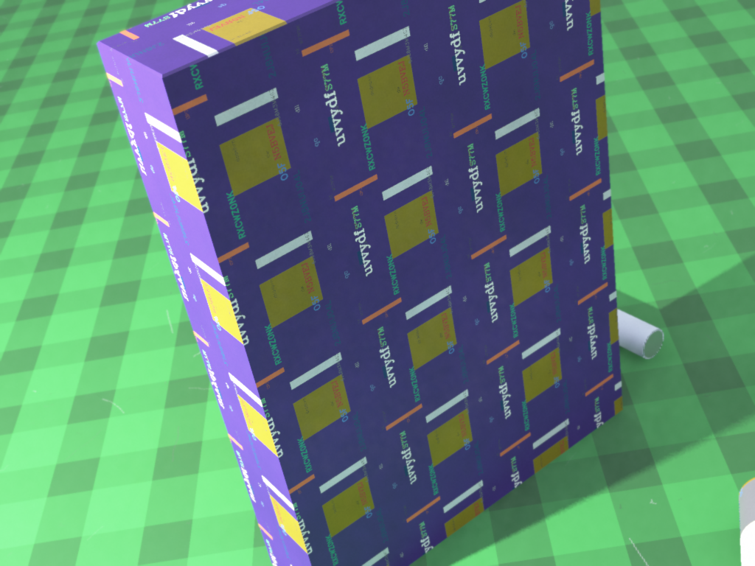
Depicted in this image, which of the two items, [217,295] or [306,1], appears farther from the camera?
[217,295]

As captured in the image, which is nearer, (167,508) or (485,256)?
(485,256)

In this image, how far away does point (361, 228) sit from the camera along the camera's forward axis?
42.3 cm

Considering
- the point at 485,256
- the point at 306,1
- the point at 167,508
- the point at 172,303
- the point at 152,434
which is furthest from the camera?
the point at 172,303

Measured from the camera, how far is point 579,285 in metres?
0.520

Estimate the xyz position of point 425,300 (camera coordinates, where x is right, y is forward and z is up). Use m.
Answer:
(0.020, 0.460, -0.007)

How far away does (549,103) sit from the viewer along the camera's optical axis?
46.0 cm

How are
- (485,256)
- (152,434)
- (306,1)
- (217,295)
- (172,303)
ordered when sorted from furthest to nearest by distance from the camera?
(172,303)
(152,434)
(485,256)
(217,295)
(306,1)

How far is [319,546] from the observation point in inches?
18.87

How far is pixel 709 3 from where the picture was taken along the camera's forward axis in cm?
99.2

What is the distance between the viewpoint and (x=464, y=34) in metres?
0.417

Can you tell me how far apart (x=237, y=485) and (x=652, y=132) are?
0.426m

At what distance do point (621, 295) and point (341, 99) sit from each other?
0.325 m

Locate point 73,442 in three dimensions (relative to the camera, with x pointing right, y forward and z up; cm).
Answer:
(-17.8, 64.1, -9.3)

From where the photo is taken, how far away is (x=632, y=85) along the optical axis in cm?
88.8

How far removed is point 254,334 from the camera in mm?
411

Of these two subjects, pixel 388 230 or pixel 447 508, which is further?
pixel 447 508

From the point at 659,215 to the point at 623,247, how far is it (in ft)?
0.140

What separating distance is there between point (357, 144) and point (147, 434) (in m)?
0.297

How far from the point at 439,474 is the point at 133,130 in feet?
0.717

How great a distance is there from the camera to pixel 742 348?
61.0cm

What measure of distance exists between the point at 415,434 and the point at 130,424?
226 mm

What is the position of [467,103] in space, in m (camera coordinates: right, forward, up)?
(0.036, 0.432, 0.071)
